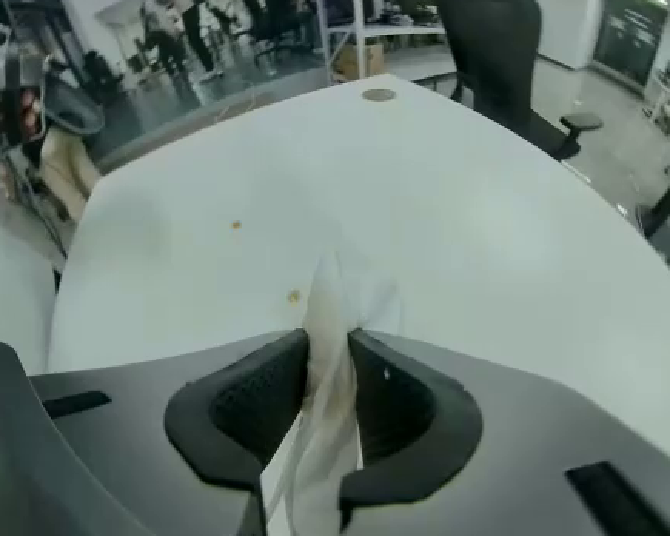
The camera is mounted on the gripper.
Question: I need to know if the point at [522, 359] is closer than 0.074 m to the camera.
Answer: nope

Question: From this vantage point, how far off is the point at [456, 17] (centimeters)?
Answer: 43.3

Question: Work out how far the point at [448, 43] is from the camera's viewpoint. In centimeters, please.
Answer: 59.6

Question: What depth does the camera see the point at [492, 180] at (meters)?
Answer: 0.201

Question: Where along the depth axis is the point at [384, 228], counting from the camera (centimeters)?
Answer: 18.5

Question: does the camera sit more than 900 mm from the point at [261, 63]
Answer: yep

